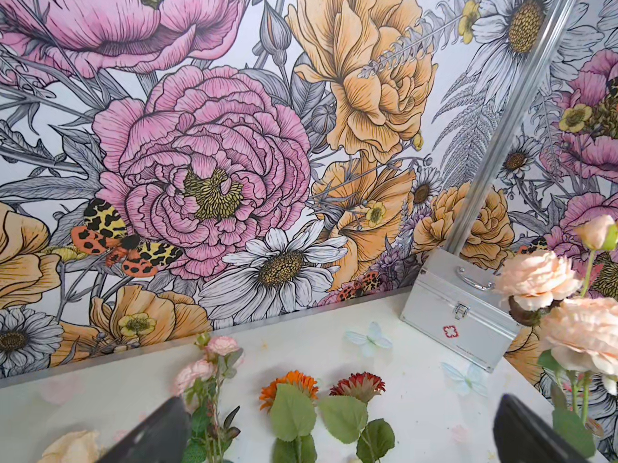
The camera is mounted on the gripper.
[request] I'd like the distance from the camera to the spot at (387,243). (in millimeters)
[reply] 829 millimeters
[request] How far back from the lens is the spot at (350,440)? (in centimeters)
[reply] 53.5 centimeters
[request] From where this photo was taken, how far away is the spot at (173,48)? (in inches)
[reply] 17.3 inches
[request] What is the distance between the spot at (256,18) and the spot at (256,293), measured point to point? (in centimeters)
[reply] 48.7 centimeters
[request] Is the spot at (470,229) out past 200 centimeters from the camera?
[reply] no
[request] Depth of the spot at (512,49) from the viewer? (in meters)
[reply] 0.683 meters
